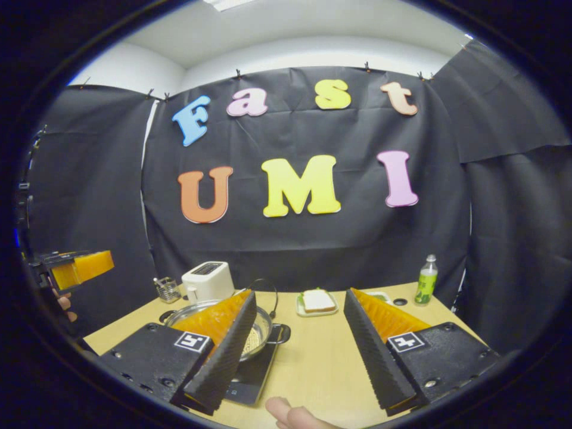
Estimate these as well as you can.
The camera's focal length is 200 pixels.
Query: In terms of depth, which comes first from the camera: the sandwich near (317, 301) or the spot at pixel (145, 157)?
Result: The sandwich near (317, 301) sits closer.
Query: What's nearer the camera in this picture, the spot at pixel (171, 305) or the spot at pixel (273, 136)?
Result: The spot at pixel (171, 305), it seems.
Query: Camera-to-spot at pixel (291, 226) range? Give it in mm.
Result: Maybe 904 millimetres.
Query: What's the range from the camera to the spot at pixel (183, 177)? Give it in mm.
Result: That's 889 millimetres.
